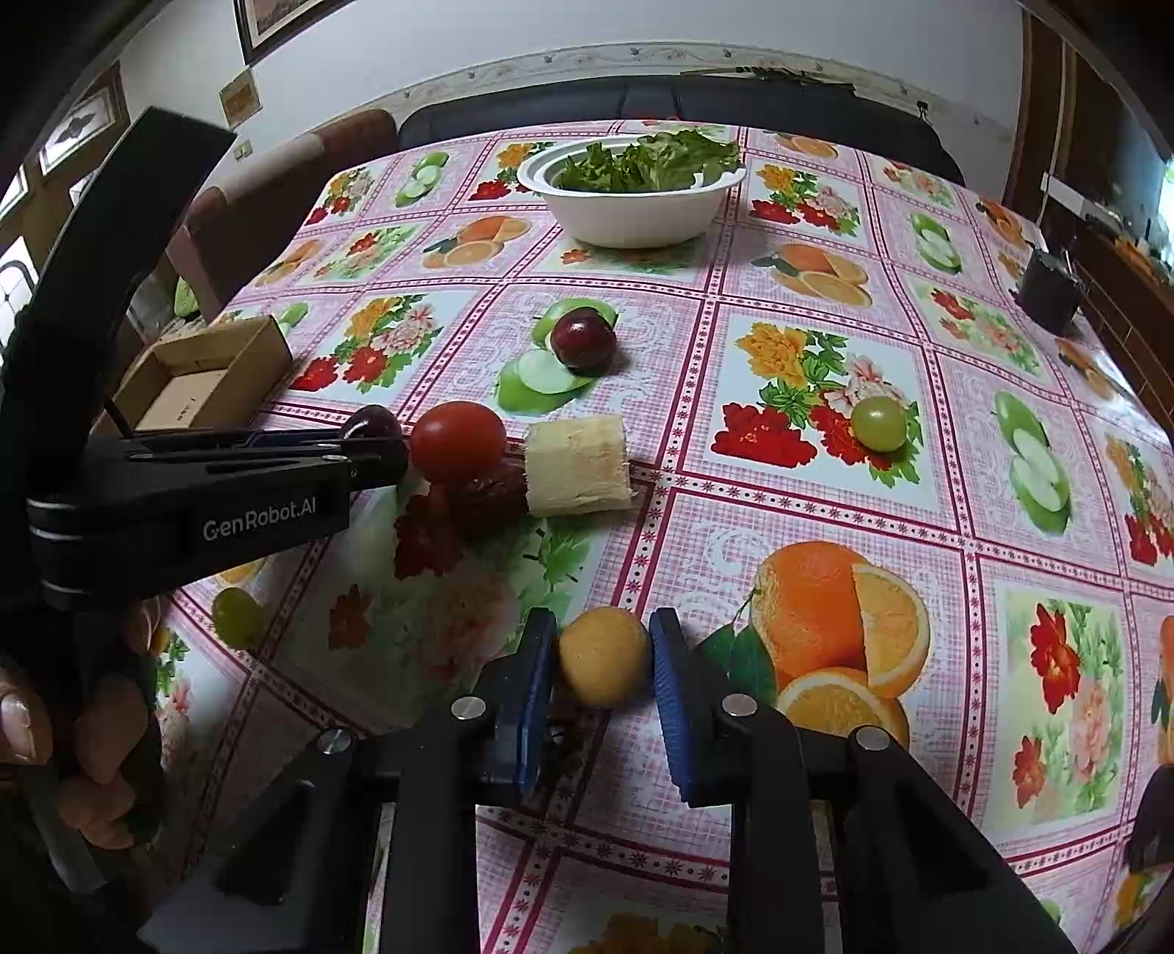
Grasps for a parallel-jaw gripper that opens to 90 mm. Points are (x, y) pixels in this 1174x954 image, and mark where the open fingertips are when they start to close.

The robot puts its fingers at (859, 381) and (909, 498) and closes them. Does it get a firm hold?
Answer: Yes

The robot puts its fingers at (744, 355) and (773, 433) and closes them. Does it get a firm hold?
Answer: No

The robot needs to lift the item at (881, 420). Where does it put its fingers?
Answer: [[826, 404], [922, 464]]

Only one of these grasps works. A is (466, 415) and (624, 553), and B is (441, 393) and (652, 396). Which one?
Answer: A

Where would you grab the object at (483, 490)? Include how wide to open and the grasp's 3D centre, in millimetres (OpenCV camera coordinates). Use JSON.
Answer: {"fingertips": [[405, 481], [647, 458]], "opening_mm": 90, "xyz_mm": [-28, -12, 156]}

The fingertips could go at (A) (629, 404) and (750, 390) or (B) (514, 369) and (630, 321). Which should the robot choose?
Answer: B

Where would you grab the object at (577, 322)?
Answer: [[528, 360], [638, 344]]

